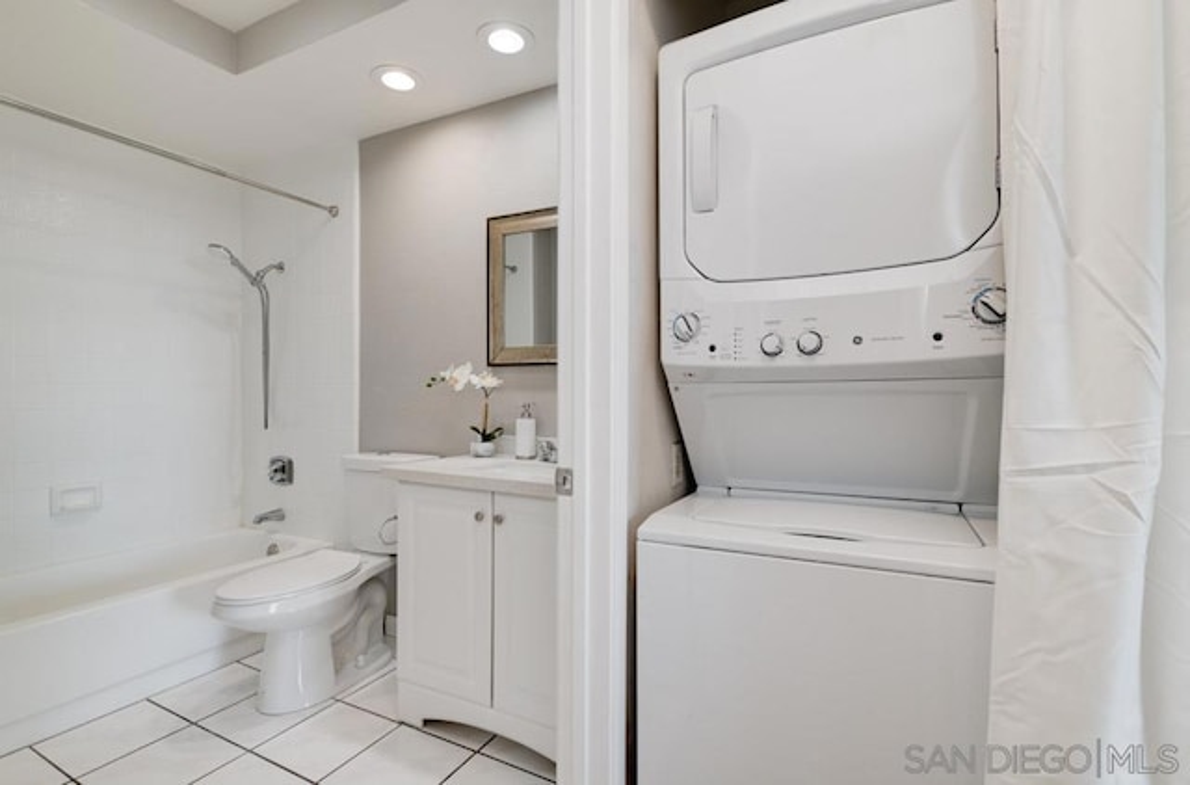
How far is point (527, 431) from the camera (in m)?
2.084
